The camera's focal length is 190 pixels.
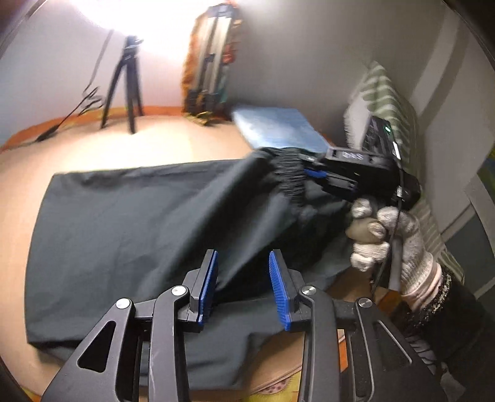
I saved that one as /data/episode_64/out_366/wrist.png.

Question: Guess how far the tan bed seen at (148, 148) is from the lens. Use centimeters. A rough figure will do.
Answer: about 29 centimeters

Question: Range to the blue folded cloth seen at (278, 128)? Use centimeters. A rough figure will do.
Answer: about 43 centimeters

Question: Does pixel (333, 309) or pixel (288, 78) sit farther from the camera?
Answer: pixel (288, 78)

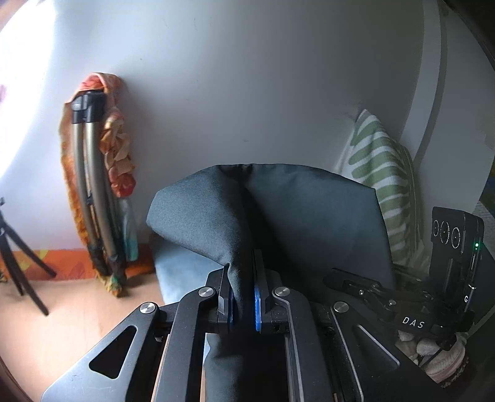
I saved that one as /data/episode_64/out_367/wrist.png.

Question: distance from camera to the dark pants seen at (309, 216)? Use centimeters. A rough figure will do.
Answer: about 16 centimeters

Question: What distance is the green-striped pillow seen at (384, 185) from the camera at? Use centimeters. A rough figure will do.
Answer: about 37 centimeters

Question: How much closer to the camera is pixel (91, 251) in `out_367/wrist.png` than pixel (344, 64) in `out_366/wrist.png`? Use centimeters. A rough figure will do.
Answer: 26 centimeters

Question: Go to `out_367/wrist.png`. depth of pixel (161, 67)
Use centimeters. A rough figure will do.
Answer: about 19 centimeters

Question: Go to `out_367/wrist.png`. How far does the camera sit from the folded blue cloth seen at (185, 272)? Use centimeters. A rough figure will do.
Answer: about 29 centimeters

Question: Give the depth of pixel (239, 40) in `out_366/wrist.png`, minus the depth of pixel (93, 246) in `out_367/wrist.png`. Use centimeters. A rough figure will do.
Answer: 10 centimeters

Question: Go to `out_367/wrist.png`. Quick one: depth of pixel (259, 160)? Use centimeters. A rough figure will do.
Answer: about 38 centimeters

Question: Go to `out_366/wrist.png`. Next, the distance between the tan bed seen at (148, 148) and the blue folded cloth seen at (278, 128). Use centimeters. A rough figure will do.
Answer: about 30 centimeters

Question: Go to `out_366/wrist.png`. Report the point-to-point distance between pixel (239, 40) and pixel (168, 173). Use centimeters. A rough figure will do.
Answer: about 35 centimeters

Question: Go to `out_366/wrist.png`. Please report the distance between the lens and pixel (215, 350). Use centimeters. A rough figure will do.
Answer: about 13 centimeters

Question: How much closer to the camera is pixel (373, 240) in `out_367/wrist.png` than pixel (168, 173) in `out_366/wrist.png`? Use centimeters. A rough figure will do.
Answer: 11 centimeters

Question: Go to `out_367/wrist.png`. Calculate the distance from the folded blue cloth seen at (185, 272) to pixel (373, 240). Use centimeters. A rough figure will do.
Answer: about 27 centimeters

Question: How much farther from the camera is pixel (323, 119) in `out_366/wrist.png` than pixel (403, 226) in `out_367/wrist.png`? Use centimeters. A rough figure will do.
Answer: 31 centimeters

